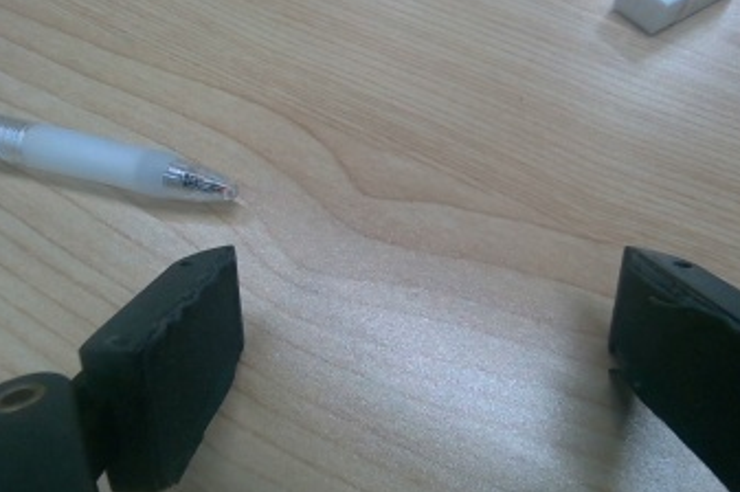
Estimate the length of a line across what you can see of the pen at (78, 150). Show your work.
Real size ≈ 1.1 cm
Opposite edges: (72, 178), (82, 133)
Size in pixels = sqrt((82 - 72)^2 + (178 - 133)^2) = 46 px
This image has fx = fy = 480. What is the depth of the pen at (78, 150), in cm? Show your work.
Depth = focal length * real size / size in pixels = 480 * 1.1 / 46 = 11.5 cm
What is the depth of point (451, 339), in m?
0.10
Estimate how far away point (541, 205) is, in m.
0.12
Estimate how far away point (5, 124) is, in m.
0.12
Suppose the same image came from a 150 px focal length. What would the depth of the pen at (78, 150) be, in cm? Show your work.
Depth = focal length * real size / size in pixels = 150 * 1.1 / 46 = 3.6 cm
